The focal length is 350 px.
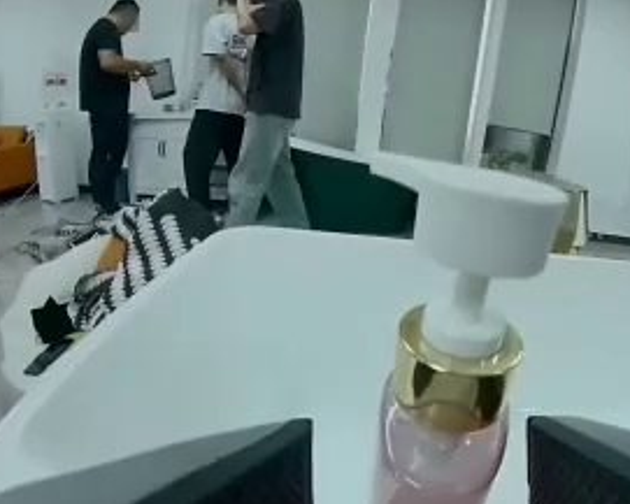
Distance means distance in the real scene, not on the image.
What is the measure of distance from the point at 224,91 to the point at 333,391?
1.948 meters

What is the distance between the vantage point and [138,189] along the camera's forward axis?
2980 millimetres

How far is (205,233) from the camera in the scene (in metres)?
1.163

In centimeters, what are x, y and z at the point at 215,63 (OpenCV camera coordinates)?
(-66.2, -113.4, 210.0)

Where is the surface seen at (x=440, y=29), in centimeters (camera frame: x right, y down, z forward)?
(99.9, -201.9, 269.3)

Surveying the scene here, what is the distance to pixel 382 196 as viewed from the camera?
255.6 cm

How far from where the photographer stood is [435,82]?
2860 millimetres

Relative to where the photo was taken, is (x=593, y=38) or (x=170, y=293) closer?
(x=170, y=293)

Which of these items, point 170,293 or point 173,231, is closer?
point 170,293

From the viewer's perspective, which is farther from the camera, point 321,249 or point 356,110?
point 356,110

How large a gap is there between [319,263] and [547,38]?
131.34 inches

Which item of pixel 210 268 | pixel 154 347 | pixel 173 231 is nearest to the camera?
pixel 154 347

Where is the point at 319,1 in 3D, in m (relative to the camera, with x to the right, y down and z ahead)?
(-0.083, -2.189, 2.784)

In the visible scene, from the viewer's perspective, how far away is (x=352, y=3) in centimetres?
274.6

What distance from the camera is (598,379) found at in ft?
2.484

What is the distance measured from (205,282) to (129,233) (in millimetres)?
739

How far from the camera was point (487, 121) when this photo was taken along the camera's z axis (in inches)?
108.78

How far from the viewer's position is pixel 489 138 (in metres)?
2.915

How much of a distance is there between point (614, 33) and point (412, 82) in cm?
204.6

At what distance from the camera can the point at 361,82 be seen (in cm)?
288.6

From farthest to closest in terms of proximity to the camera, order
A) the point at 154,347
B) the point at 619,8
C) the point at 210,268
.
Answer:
the point at 619,8, the point at 210,268, the point at 154,347

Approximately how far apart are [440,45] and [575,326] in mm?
2902

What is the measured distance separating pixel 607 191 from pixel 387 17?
271.8cm
